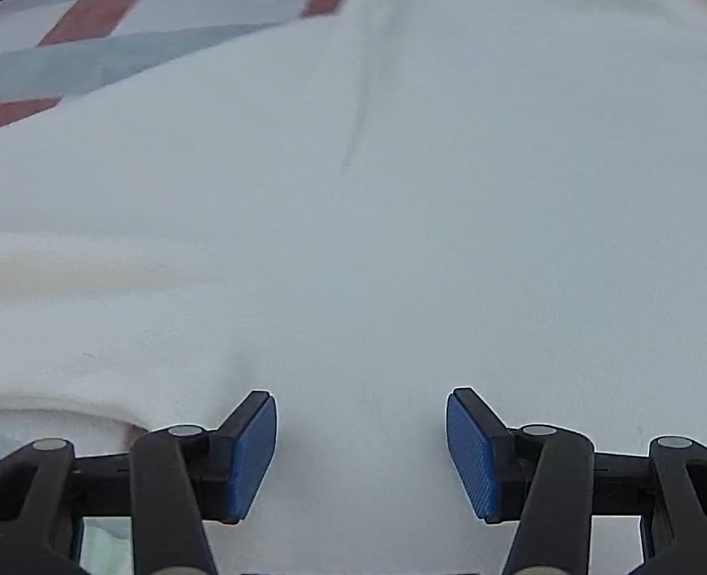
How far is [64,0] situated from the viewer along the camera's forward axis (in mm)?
443

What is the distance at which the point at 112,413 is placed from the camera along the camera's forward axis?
0.176 metres

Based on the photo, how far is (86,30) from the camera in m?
0.403

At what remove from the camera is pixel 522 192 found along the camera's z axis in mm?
247

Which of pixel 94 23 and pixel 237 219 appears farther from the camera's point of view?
pixel 94 23

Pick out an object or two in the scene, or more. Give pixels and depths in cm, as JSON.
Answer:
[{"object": "cream fleece garment", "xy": [533, 189], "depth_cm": 24.7}]

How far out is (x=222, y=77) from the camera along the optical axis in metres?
0.315

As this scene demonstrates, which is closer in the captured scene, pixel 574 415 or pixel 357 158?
pixel 574 415

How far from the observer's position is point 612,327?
0.685ft

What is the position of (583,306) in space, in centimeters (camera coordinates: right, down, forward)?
(8.3, 0.7, 21.5)

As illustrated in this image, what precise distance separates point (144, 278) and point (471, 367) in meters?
0.127

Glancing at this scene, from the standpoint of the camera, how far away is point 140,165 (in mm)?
285

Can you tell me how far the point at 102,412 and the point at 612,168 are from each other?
21.9cm

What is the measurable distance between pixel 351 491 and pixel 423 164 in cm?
14.3

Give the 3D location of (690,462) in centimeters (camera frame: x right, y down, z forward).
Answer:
(5.2, 2.7, 8.3)

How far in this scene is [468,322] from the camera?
0.704ft

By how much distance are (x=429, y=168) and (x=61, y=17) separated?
355 mm

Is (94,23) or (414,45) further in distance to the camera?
(94,23)
